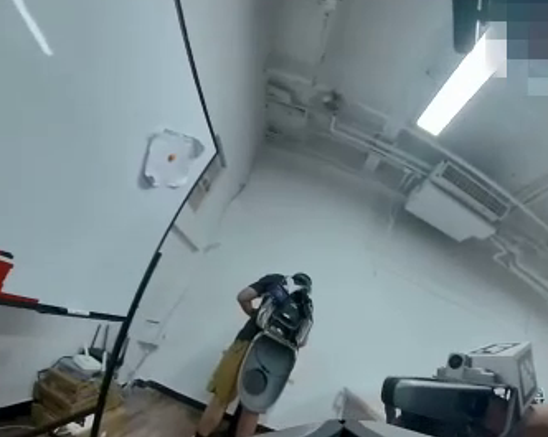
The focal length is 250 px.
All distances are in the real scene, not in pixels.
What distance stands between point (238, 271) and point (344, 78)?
6.777 feet

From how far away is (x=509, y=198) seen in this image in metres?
1.83

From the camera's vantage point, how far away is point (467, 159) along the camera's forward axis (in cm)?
222.1

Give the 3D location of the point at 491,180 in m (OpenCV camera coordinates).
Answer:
(1.963, -0.501, 1.851)

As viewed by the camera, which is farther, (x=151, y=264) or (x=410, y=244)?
(x=410, y=244)

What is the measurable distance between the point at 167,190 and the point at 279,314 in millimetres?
926

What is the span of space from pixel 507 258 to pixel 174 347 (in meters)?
3.95

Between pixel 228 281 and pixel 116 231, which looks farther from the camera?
pixel 228 281

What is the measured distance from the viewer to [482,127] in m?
1.88

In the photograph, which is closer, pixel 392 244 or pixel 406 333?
pixel 406 333

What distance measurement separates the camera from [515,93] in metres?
1.46

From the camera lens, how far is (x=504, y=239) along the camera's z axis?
2188 millimetres

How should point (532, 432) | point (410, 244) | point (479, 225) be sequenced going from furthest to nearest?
point (410, 244)
point (479, 225)
point (532, 432)

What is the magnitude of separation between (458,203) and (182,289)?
9.631 ft

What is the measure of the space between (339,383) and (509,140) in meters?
2.98

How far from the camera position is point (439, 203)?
90.71 inches

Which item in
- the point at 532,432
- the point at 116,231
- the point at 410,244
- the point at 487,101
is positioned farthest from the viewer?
the point at 410,244

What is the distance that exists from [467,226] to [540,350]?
2.38 meters

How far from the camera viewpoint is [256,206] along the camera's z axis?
2872 millimetres

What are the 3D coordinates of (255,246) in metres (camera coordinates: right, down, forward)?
(-0.203, 0.288, 2.676)

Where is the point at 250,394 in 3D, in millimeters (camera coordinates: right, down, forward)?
(-197, 1035, 1274)

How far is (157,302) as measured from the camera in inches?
83.94

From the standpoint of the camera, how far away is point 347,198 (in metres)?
2.89
